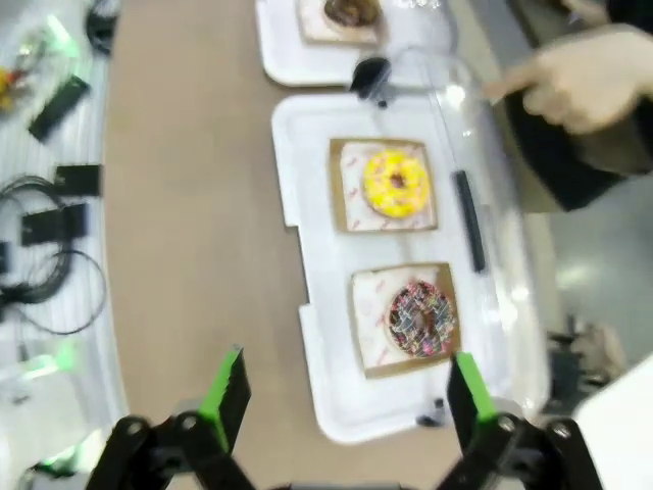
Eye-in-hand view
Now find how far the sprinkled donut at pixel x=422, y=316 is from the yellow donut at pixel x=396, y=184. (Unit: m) 0.176 meters.
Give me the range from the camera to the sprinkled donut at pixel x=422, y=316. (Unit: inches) 17.7 inches.
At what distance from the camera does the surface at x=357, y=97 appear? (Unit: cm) 49.5 centimeters.
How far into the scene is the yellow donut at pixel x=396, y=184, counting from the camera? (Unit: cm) 48.3 centimeters.
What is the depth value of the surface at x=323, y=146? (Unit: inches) 18.9 inches.
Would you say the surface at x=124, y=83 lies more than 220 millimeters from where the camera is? Yes.
